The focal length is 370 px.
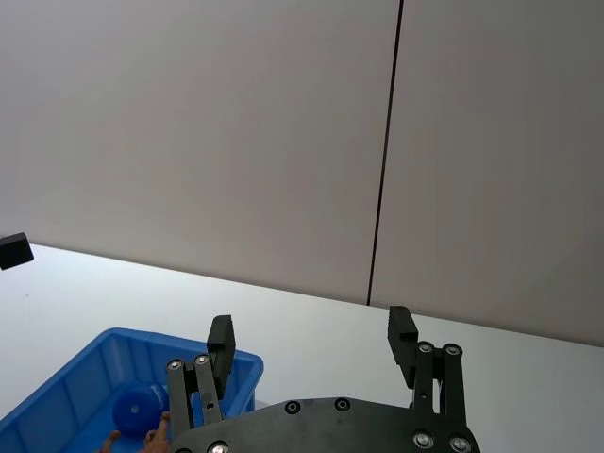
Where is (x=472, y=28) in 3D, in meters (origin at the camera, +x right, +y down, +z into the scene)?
(0.189, -0.217, 0.403)

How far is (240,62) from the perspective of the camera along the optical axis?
0.493 metres

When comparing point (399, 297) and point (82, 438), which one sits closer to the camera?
point (82, 438)

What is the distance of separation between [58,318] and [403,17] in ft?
1.974

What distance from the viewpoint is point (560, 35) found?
1.250 feet

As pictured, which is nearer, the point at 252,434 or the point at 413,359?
the point at 252,434

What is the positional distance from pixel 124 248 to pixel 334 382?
46.2cm

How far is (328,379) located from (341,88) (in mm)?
356

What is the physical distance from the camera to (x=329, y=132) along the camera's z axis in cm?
49.5

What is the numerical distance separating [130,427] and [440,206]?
1.412 feet

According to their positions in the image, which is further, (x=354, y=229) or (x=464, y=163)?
(x=354, y=229)

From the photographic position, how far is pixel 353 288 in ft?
1.893

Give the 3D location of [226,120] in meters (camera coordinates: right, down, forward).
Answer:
(-0.105, -0.153, 0.532)

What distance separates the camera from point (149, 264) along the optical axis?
67.4 cm

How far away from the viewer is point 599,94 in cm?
39.0

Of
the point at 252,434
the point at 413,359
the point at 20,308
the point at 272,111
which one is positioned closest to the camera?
the point at 252,434

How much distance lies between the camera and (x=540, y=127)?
1.374 feet

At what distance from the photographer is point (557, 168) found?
0.429 m

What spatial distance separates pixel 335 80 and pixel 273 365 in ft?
1.187

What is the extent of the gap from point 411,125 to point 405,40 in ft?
0.319

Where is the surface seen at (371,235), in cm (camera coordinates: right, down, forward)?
(10.3, 1.2, 53.4)

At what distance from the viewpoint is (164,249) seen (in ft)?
2.157

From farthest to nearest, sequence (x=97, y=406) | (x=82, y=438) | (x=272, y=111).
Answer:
(x=272, y=111), (x=97, y=406), (x=82, y=438)
